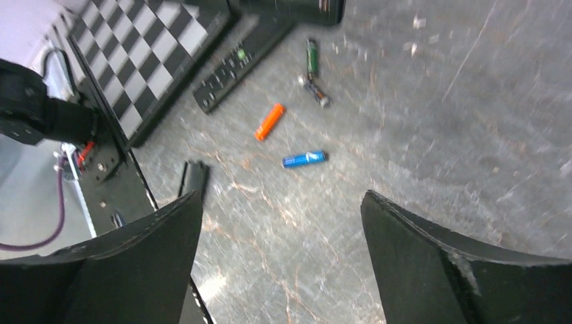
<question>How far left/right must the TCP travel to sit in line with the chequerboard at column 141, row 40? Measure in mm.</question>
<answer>left by 202</answer>
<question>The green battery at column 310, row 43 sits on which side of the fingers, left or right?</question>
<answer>right</answer>
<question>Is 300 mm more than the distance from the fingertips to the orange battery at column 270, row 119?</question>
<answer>Yes.</answer>
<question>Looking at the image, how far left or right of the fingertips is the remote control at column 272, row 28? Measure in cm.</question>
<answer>left by 1</answer>
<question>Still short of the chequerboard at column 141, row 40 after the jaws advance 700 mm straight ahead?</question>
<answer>No.</answer>
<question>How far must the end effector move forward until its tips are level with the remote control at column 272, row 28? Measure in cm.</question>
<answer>23</answer>
